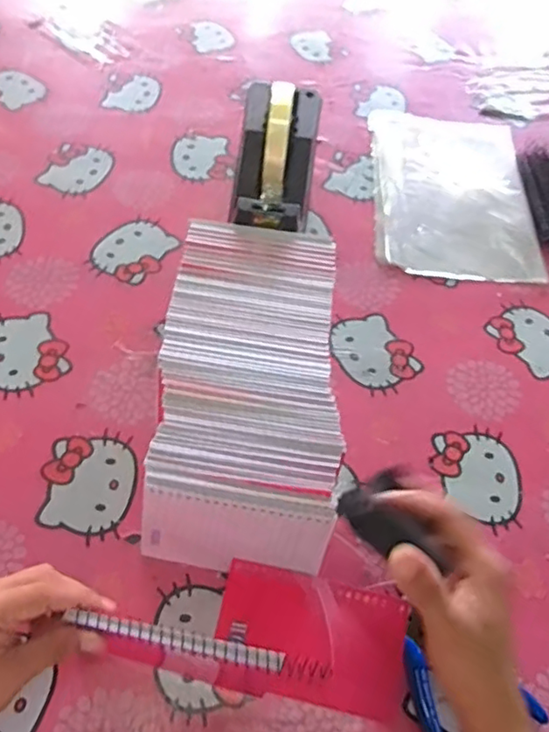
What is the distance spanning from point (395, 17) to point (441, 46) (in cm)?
9.7

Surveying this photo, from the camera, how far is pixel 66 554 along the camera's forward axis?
0.44 meters

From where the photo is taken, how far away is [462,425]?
0.53 m

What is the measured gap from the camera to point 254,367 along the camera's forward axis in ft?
1.50

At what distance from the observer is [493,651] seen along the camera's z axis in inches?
12.63

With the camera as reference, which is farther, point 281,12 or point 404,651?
point 281,12

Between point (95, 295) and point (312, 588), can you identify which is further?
point (95, 295)

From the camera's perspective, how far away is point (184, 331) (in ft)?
1.53

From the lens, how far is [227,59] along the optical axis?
788 mm

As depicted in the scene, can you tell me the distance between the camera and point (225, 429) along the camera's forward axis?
429 mm

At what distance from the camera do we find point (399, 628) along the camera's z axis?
0.43 m

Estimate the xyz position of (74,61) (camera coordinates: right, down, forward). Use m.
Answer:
(-0.263, -0.400, 0.760)

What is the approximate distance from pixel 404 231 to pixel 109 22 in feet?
1.74

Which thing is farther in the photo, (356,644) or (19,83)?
(19,83)

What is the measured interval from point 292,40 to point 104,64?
0.27 metres

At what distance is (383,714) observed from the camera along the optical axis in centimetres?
40.9

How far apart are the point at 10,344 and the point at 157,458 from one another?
21.5cm

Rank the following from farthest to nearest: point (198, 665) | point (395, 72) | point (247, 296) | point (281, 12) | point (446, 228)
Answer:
point (281, 12) > point (395, 72) > point (446, 228) > point (247, 296) > point (198, 665)

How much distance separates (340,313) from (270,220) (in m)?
0.12

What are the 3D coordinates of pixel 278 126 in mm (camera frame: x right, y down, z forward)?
(3, -220, 541)

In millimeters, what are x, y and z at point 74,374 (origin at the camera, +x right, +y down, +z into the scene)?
(-178, 8, 520)

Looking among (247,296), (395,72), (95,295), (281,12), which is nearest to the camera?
(247,296)

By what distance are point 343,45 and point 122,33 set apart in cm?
31.0
